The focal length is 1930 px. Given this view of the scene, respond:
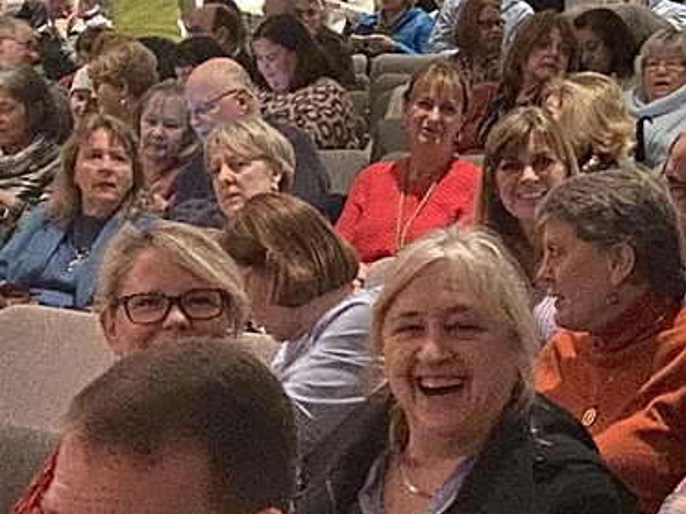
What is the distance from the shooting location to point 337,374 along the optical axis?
3.11 m

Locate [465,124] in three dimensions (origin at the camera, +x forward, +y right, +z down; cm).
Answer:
(607, 38, -42)

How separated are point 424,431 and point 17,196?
3.60 meters

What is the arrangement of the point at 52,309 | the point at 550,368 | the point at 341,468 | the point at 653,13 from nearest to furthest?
the point at 341,468 → the point at 550,368 → the point at 52,309 → the point at 653,13

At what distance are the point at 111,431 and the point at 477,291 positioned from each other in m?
1.06

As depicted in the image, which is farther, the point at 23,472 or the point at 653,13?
the point at 653,13

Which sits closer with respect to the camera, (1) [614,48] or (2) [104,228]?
(2) [104,228]

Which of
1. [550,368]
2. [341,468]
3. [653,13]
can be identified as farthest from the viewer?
[653,13]

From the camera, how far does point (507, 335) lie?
258cm

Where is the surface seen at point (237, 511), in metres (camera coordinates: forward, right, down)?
(1.62, -0.09, 0.21)

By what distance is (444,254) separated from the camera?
103 inches

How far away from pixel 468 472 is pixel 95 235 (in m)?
2.63

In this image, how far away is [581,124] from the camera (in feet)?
15.1

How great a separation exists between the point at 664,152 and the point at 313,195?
0.96 meters

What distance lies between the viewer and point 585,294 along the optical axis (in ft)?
9.87

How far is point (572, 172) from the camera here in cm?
409

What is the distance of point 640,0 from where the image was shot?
28.3 ft

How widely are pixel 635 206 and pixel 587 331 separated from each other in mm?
217

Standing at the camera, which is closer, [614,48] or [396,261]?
[396,261]

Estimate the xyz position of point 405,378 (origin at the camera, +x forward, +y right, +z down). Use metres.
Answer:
(2.57, 0.08, 0.16)

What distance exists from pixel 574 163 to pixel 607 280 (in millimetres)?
1130

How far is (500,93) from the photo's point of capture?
604 centimetres

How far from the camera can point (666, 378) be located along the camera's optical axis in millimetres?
2914
